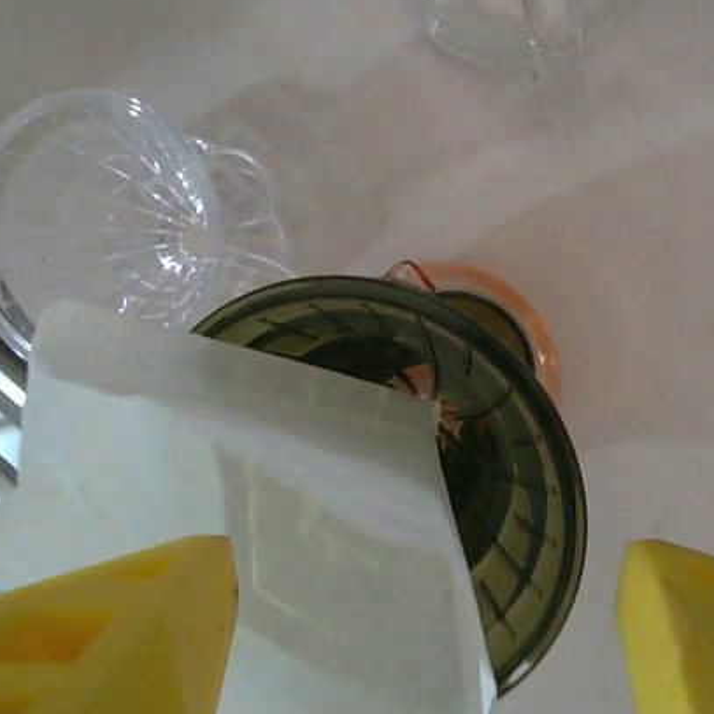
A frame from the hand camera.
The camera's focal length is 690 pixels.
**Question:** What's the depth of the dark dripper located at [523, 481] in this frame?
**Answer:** 16.0 centimetres.

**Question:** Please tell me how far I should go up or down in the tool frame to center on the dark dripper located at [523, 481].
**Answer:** Down 3.2 centimetres.

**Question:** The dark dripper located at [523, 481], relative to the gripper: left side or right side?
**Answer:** Right.

